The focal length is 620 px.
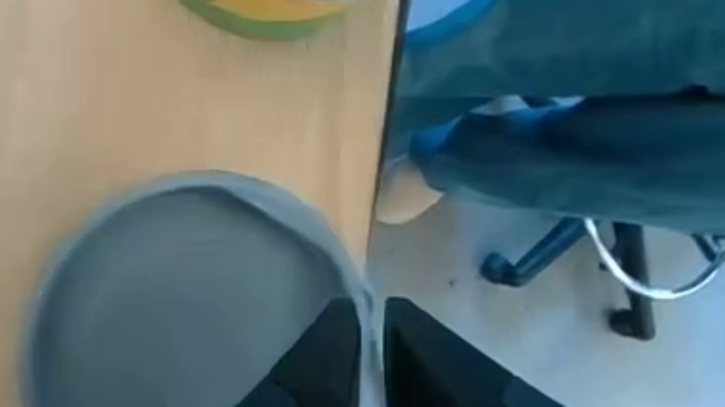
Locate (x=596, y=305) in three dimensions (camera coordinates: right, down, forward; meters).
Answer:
(0.520, 0.230, 1.427)

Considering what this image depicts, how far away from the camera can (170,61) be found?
0.141m

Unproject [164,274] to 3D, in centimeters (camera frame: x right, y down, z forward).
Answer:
(-4.3, 1.5, 12.8)

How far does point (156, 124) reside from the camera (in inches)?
5.48

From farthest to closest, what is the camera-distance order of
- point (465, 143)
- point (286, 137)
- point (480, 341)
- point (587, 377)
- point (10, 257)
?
1. point (587, 377)
2. point (480, 341)
3. point (465, 143)
4. point (286, 137)
5. point (10, 257)

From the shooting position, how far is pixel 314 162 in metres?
0.157

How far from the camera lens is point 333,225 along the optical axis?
159mm

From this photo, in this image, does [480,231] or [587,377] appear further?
[587,377]

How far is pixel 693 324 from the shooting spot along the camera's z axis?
1.586 m

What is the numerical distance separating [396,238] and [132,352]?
106.2cm

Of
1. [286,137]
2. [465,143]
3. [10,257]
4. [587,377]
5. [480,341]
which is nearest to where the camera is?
[10,257]

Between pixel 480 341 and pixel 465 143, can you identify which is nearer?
pixel 465 143

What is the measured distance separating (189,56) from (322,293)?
64 mm

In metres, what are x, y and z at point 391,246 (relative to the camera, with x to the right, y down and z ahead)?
(0.050, 0.082, 1.175)

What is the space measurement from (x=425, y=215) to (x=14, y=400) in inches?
43.63

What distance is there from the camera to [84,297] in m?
0.124

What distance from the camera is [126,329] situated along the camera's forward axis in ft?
0.412

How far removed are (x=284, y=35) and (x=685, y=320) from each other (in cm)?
166.9

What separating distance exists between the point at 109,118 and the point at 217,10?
0.034 metres

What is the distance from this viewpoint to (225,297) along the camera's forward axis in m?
0.131

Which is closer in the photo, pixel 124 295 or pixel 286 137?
pixel 124 295

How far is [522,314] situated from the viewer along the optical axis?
132.7 cm

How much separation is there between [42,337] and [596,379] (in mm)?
1482
